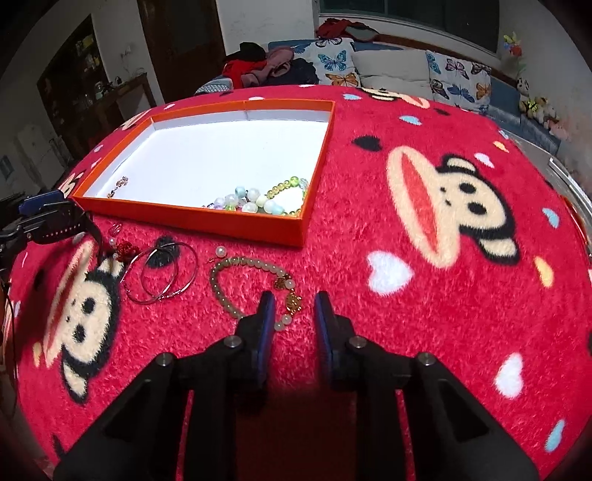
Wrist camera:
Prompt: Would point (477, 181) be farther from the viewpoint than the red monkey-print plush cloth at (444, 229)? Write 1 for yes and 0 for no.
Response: 1

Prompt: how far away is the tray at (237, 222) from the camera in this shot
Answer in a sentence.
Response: From where the picture was taken, the tray at (237, 222) is about 5.4 inches away.

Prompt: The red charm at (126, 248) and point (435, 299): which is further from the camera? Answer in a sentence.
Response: As for the red charm at (126, 248) and point (435, 299), the farther away is the red charm at (126, 248).

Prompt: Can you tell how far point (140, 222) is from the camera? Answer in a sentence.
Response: From the viewpoint of this photo, point (140, 222) is 7.0 inches away.

